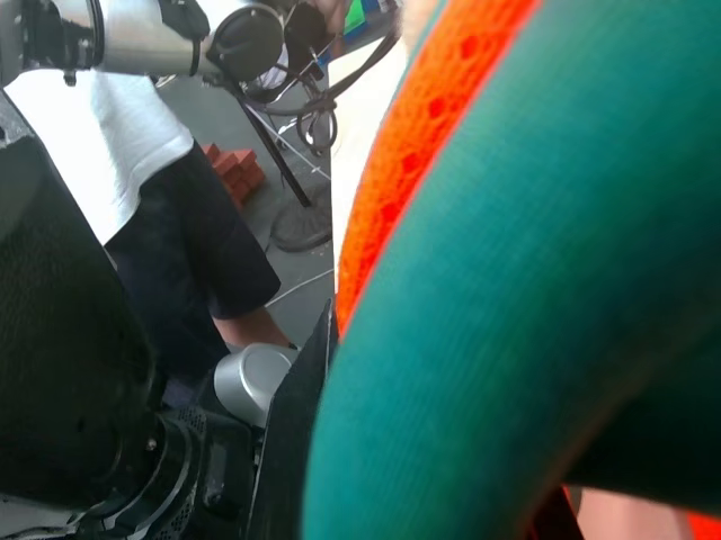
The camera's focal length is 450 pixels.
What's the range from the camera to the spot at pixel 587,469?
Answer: 0.063 m
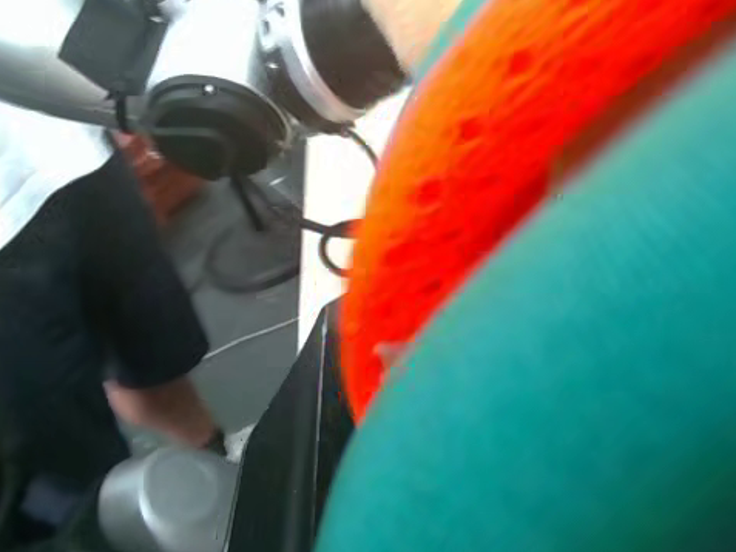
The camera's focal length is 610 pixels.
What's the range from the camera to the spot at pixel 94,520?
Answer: 0.409 m
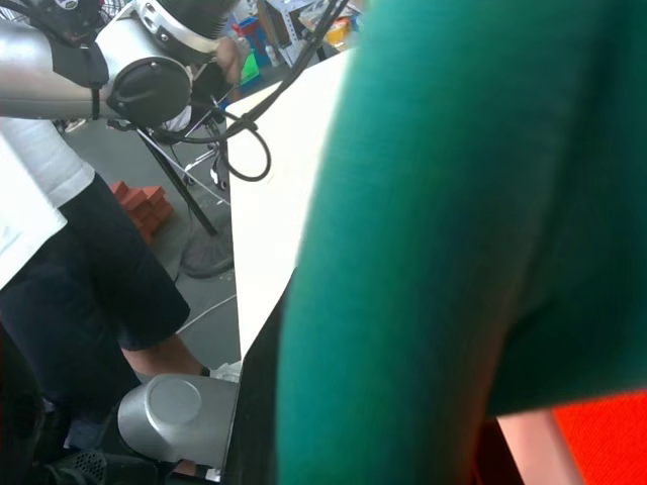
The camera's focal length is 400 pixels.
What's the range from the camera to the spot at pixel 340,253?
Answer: 0.069 m
